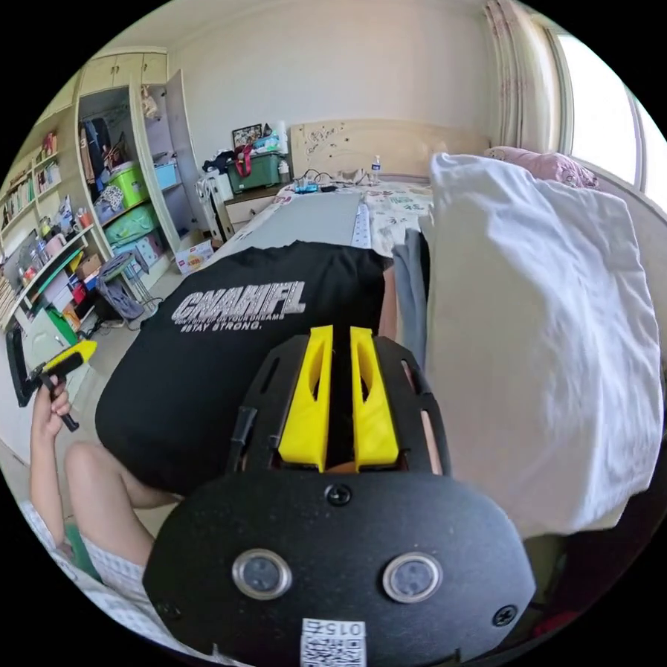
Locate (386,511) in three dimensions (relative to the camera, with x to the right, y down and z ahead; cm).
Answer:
(1.2, 4.4, 4.0)

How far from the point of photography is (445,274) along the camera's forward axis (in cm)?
18.5

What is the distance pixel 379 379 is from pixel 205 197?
2478 mm

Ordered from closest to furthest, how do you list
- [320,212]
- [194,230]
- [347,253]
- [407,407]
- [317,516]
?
1. [317,516]
2. [407,407]
3. [347,253]
4. [320,212]
5. [194,230]

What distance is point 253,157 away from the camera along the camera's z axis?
60.99 inches

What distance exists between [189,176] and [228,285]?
9.274ft

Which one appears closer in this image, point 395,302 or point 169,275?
point 395,302

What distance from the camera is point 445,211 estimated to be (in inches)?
7.60

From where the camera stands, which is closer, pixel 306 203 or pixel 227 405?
pixel 227 405

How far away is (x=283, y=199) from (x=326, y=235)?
3.158ft

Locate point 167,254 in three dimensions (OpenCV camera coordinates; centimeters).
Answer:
(-207.5, -98.2, 208.0)

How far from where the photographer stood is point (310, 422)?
6.9 cm

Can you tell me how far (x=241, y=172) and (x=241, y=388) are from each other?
225.1cm

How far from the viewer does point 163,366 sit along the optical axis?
375 mm

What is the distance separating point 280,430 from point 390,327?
30.3 cm

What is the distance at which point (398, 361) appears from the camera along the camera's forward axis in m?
0.092

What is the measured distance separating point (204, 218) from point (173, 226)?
0.477 metres

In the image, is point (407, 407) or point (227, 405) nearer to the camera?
point (407, 407)

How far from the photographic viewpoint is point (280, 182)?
1.833 metres

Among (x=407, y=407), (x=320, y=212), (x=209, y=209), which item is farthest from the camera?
(x=209, y=209)

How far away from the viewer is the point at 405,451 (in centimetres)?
5.9

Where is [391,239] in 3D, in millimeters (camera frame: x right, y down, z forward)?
(206, -339, 704)

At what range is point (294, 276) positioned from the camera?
0.546 m
